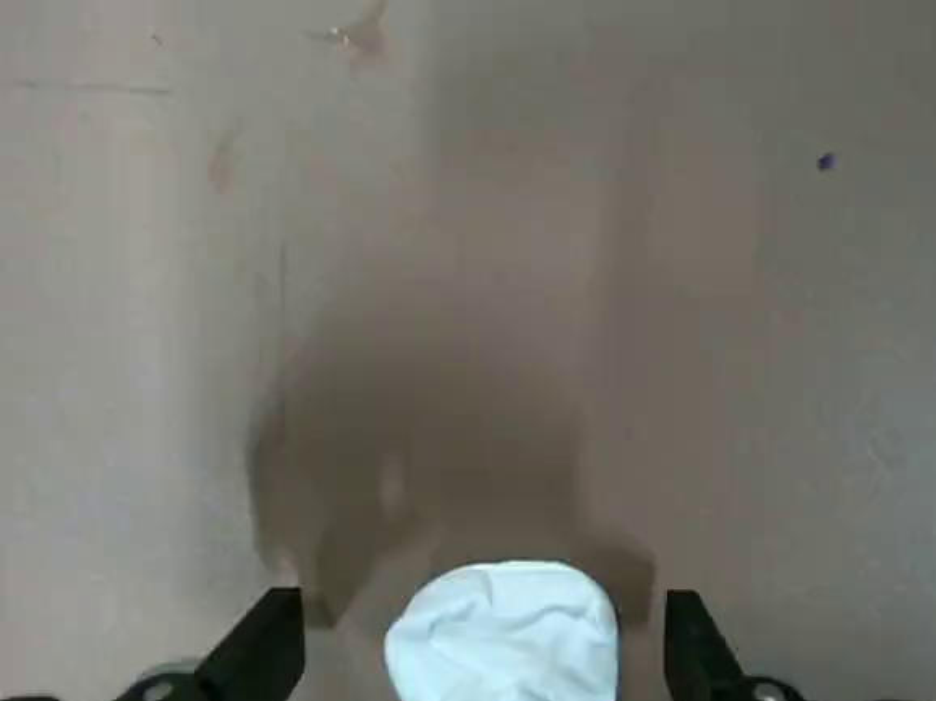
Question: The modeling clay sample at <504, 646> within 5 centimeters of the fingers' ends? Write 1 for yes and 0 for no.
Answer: 1

